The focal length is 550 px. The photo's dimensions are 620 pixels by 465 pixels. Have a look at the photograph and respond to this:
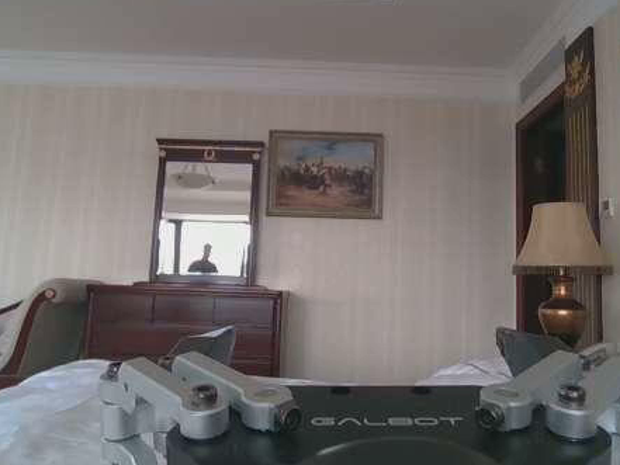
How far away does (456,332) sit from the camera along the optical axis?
370.5 centimetres

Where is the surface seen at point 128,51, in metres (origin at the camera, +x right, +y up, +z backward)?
(-1.257, 1.264, -3.837)

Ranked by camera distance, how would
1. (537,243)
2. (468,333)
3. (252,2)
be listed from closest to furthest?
(537,243) < (252,2) < (468,333)

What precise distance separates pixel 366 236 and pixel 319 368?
943mm

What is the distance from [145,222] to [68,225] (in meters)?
0.533

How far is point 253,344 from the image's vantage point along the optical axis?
129.13 inches

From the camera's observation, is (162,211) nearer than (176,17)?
No

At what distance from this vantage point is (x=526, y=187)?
3.632m

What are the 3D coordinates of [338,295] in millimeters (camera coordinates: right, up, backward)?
(195, -428, -3764)

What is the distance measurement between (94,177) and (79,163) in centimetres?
15.2

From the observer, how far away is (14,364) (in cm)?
305.5

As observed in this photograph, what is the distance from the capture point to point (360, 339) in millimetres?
3730

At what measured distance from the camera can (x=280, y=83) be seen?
391.1 cm

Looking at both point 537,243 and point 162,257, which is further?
point 162,257

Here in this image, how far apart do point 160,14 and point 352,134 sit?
1.458 m

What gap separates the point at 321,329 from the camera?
3.747 metres

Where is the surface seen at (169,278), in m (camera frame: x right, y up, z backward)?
(-0.941, -0.309, -3.772)

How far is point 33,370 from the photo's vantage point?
319.1 cm

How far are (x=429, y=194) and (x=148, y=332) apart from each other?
203.9 cm

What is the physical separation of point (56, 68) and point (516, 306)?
3.629m

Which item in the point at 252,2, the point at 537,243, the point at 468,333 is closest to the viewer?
the point at 537,243

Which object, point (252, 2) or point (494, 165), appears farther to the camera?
point (494, 165)

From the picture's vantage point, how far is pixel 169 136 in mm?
3914
